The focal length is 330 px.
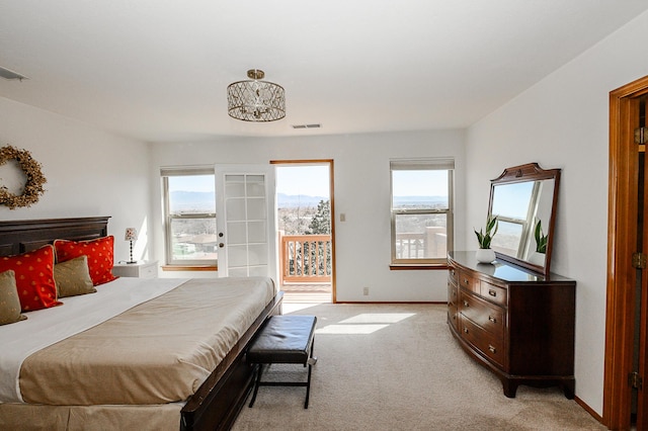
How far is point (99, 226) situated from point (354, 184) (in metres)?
3.36

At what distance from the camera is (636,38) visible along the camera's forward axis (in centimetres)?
189

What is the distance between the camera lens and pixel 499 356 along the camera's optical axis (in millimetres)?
2549

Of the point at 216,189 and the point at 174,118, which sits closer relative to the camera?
the point at 174,118

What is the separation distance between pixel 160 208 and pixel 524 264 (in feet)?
16.1

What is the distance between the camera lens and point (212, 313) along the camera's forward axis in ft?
8.02

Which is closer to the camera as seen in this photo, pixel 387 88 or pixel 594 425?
pixel 594 425

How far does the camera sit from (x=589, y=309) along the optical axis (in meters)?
2.27

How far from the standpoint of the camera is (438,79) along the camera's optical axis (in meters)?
2.74

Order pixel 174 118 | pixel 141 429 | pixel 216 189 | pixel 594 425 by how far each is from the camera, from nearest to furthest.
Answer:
pixel 141 429, pixel 594 425, pixel 174 118, pixel 216 189

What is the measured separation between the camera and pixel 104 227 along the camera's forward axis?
4.09m

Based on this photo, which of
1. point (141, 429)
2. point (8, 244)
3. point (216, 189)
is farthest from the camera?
point (216, 189)

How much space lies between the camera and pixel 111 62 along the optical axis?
231 centimetres

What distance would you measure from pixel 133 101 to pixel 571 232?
3977 millimetres

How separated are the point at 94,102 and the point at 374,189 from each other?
3457 millimetres

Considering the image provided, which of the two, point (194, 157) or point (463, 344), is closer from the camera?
point (463, 344)

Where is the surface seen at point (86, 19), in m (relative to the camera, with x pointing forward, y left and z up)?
(1.79, 1.30, 1.07)

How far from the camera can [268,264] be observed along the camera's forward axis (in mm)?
4879

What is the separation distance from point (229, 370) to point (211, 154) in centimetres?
370

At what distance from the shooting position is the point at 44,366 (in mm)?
1726

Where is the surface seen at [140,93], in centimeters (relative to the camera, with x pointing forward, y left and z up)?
(295, 166, 110)

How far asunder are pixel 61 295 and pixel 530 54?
4316 millimetres

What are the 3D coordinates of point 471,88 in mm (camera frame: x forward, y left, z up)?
(2979, -1345, 1160)
